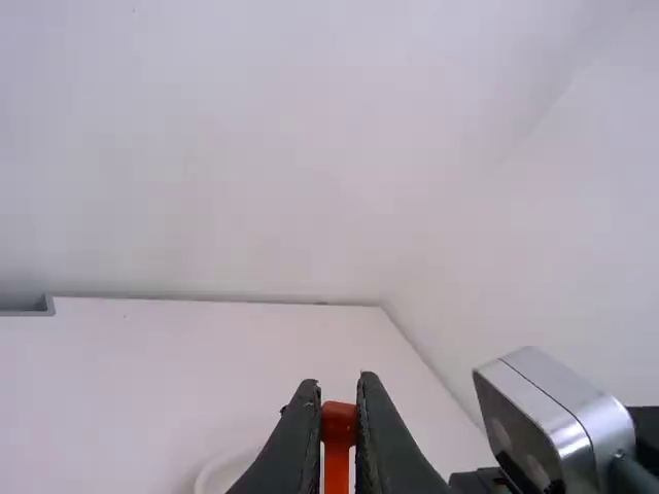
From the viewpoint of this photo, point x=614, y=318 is 30.3 in away.
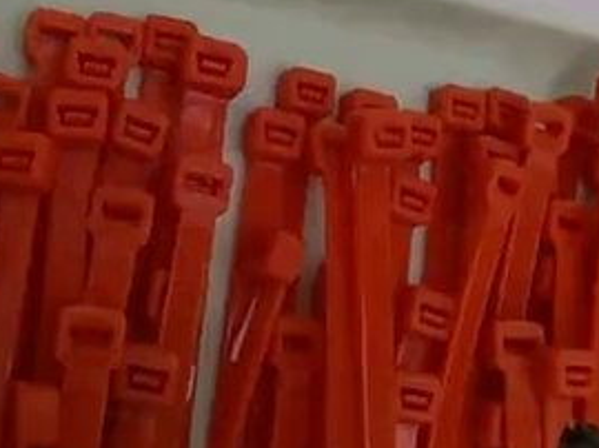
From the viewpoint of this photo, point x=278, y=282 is 5.4 in away.
